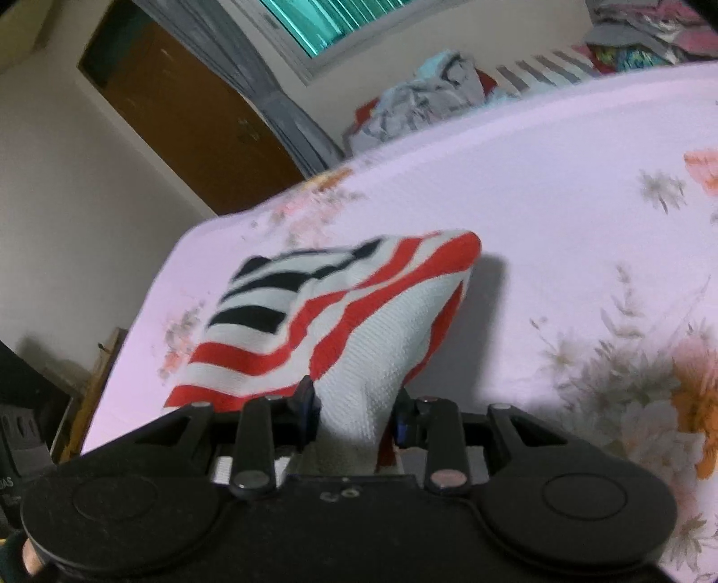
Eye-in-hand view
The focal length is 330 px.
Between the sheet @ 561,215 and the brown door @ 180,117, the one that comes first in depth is the sheet.
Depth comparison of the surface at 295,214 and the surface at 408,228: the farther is the surface at 295,214.
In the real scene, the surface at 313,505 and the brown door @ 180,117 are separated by 2.067 m, point to point.
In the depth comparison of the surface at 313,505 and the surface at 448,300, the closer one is the surface at 313,505.
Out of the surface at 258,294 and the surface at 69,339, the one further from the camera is the surface at 69,339.
